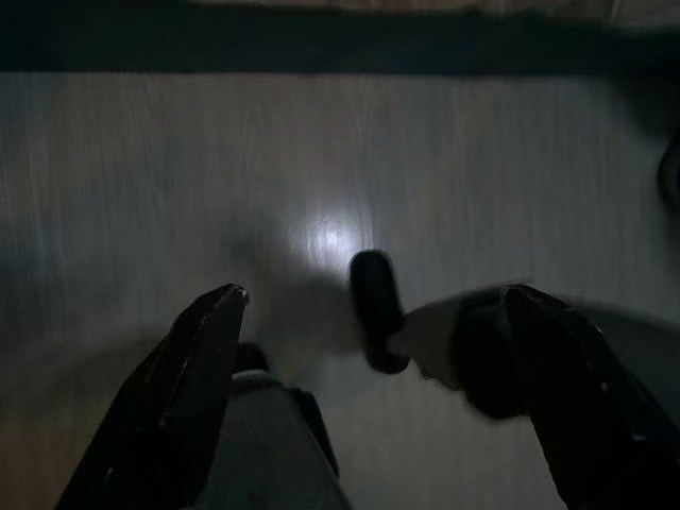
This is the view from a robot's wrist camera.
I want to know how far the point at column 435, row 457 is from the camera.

668 mm

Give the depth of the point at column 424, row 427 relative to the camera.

663 mm

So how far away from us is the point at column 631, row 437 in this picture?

63 mm

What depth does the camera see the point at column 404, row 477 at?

653 mm

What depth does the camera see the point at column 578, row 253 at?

738 mm

